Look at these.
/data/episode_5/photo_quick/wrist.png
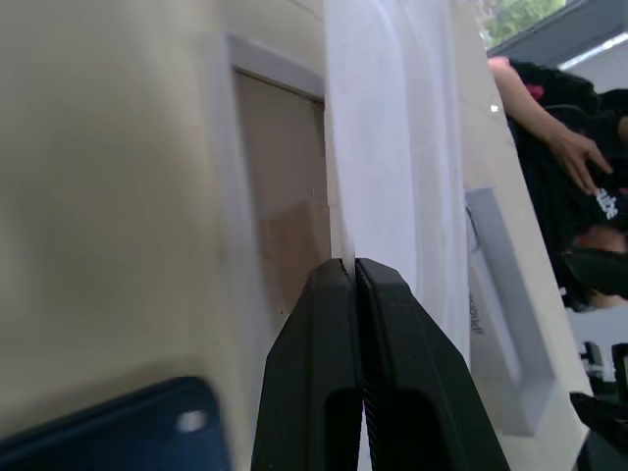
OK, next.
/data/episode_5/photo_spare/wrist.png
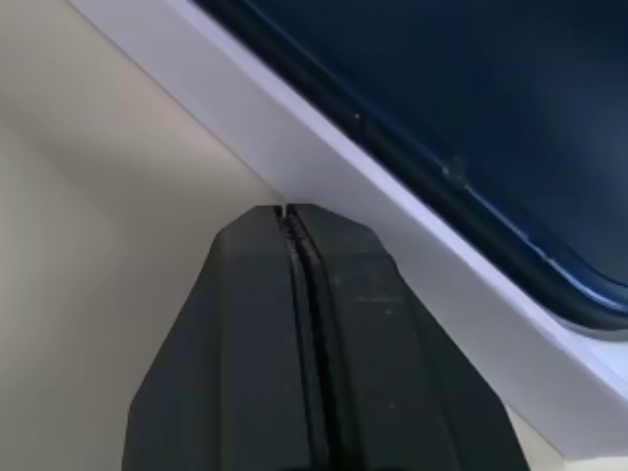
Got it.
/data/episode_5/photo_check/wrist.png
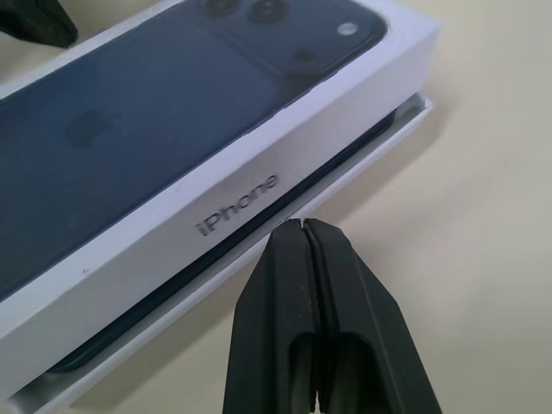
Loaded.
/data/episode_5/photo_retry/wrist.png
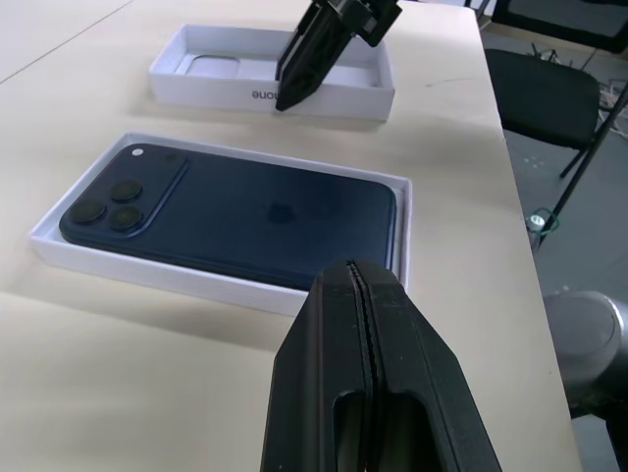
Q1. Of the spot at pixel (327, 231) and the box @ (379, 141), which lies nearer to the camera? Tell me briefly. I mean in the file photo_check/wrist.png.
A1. Going with the spot at pixel (327, 231).

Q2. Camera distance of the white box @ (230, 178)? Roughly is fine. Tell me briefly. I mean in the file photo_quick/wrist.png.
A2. Roughly 166 mm.

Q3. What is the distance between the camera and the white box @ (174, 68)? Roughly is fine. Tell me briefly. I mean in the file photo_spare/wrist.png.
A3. Looks like 101 mm.

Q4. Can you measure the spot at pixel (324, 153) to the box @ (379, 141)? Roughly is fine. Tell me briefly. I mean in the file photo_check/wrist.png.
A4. It's about 27 mm.

